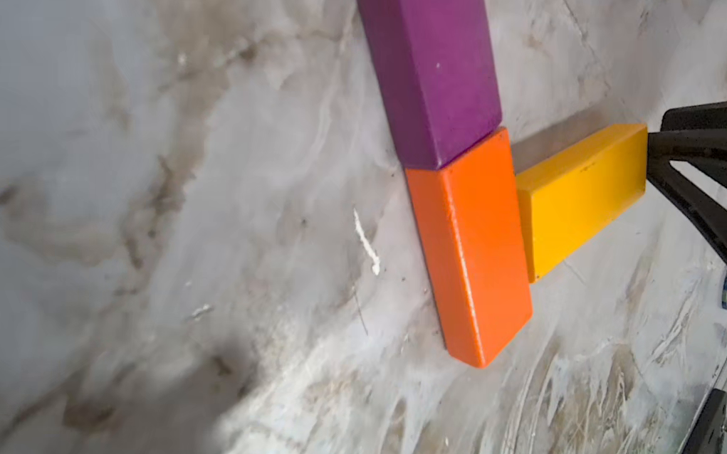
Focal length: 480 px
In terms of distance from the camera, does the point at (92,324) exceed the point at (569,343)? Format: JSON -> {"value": false}
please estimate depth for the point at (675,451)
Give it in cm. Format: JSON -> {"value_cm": 36.0}
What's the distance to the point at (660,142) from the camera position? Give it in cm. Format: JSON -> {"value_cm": 19.2}
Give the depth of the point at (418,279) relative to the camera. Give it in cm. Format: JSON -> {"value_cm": 13.7}
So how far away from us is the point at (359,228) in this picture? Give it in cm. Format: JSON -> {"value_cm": 11.9}
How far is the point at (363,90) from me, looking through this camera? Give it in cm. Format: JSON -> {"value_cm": 11.4}
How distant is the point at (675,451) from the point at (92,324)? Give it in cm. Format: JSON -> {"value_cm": 42.5}
